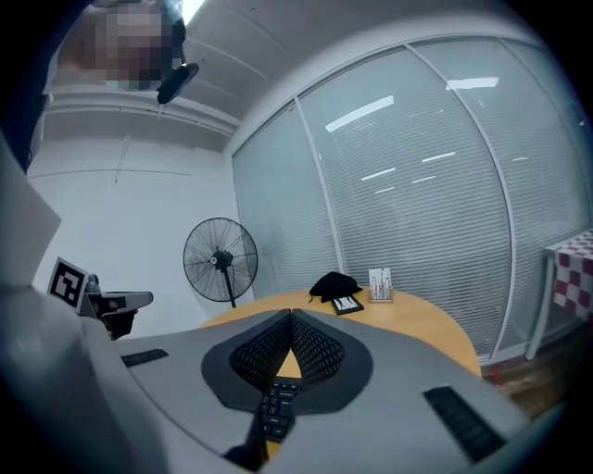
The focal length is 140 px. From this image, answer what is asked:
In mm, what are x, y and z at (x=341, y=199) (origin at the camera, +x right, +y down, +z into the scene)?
(302, -253, 875)

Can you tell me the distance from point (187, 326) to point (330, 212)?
1.669 metres

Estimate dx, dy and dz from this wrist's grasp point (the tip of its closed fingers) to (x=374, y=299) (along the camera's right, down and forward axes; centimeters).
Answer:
(34.4, 20.9, 41.4)

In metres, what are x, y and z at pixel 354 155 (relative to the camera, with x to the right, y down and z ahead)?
(0.380, -0.529, 0.787)

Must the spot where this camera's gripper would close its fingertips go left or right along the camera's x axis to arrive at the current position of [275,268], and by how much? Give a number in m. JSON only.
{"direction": "left", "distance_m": 0.177}

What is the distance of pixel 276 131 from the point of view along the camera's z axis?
3.780ft

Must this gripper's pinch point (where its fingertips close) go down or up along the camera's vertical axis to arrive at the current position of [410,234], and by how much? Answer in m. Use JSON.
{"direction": "up", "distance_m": 0.071}

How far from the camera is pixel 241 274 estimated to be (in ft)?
4.275

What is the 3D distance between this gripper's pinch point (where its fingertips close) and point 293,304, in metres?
0.664

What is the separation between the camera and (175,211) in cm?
118.8

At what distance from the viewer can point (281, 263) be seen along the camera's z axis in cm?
124.0

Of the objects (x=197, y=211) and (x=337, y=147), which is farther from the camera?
(x=197, y=211)

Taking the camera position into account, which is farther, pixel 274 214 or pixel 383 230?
pixel 274 214

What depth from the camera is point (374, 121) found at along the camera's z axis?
2.199ft

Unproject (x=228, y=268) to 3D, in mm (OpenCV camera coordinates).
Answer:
(-639, 296, 1247)

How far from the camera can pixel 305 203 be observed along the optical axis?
104.3 cm

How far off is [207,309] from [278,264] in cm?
91.4

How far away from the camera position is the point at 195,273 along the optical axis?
1.081m

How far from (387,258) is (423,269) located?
21.9 centimetres

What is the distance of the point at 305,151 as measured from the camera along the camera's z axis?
996 mm

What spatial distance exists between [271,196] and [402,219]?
40.67 inches

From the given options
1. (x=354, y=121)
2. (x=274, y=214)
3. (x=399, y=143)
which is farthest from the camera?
(x=274, y=214)

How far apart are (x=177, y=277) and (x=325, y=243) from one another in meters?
1.402

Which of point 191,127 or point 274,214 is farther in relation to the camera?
point 191,127

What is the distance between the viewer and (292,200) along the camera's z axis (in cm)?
111.2

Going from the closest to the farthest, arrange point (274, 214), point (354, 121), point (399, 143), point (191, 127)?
1. point (399, 143)
2. point (354, 121)
3. point (274, 214)
4. point (191, 127)

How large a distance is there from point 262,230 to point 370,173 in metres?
1.033
